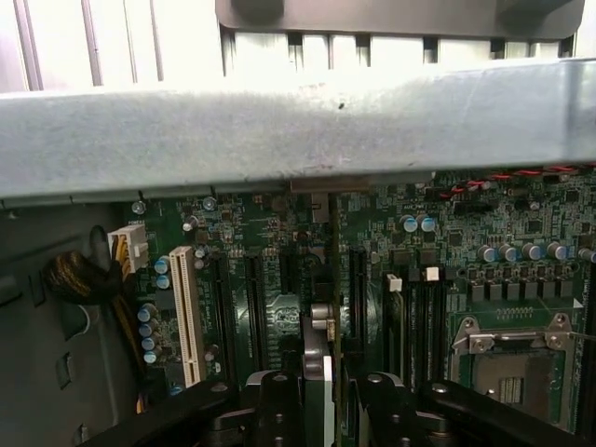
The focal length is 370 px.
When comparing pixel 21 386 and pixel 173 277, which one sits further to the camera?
pixel 173 277

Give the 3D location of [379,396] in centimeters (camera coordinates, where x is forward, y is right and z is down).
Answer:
(9.4, 2.1, 4.3)

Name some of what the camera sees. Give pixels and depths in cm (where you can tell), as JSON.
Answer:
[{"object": "gpu", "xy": [333, 271]}, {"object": "processor socket", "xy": [521, 363], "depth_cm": 22.6}]

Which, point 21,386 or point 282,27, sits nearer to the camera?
point 21,386

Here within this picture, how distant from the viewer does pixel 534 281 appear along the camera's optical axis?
0.213m

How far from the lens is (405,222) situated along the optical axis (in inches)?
8.19

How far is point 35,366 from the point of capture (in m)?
0.151

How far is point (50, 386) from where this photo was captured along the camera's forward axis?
0.159 meters

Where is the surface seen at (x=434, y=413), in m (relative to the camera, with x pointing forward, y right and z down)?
(0.094, 0.036, 0.048)

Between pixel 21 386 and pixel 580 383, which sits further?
pixel 580 383

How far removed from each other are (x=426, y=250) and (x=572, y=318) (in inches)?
4.11

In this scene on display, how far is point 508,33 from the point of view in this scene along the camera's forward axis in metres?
0.210

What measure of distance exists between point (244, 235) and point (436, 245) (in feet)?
0.371

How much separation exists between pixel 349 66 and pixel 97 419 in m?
0.241

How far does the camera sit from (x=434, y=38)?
0.696 feet

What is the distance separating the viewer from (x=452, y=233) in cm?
21.4

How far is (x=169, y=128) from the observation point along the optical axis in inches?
2.33

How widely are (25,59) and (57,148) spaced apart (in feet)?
0.704
